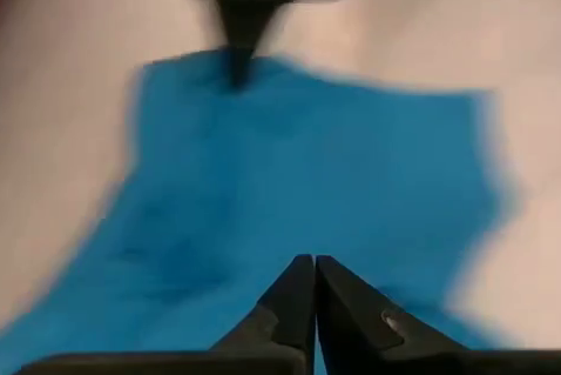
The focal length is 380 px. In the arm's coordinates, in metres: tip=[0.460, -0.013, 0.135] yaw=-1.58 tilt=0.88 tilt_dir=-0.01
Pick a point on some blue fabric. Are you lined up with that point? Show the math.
Blue fabric: pixel (312, 165)
Where the gripper would land if lowered vertically: (294, 354)
Error right in the image: about 0.015 m
Error up in the image: about 0.121 m
Image right, in the arm's axes = (cos(yaw), sin(yaw)) = (cos(-1.58), sin(-1.58)) = (-0.009, -1.000)
Image up, in the arm's axes = (-sin(yaw), cos(yaw)) = (1.000, -0.009)
Move = error right * image right + error up * image up = 0.015 * (-0.009, -1.000) + 0.121 * (1.000, -0.009) = (0.121, -0.016) m
Target = tip + move = (0.460, -0.013) + (0.121, -0.016) = (0.581, -0.029) m
Length of the move = sqrt(0.121^2 + (-0.016)^2) = 0.122 m
Lined up (within 0.02 m)? 0.122 >= 0.02, so no
